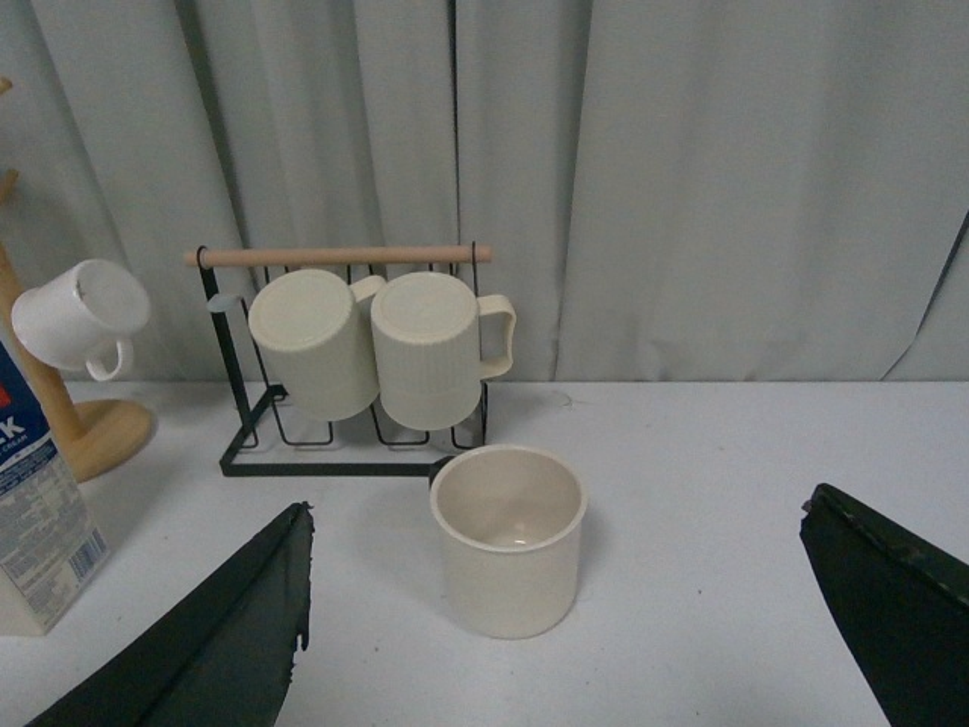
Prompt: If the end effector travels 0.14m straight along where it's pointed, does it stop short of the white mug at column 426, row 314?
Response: Yes.

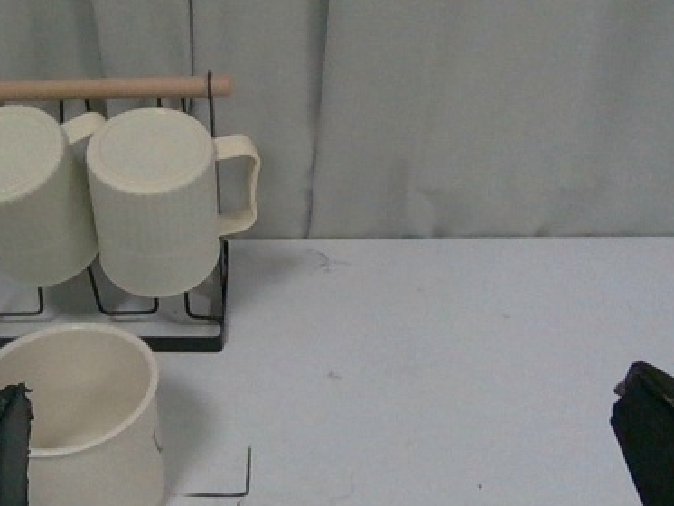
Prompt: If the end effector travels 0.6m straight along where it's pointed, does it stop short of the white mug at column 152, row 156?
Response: No.

